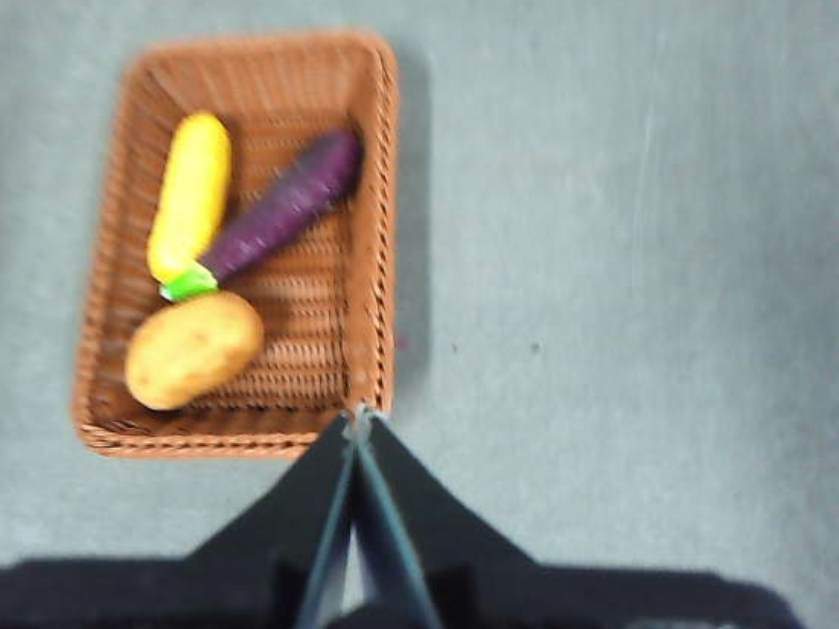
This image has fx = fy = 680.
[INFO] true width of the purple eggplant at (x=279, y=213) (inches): 1.3
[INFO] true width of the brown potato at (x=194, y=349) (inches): 2.3
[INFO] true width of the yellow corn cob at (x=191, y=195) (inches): 1.8
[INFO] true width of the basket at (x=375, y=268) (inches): 7.5
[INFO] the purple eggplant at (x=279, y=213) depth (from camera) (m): 0.450
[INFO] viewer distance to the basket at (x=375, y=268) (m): 0.423
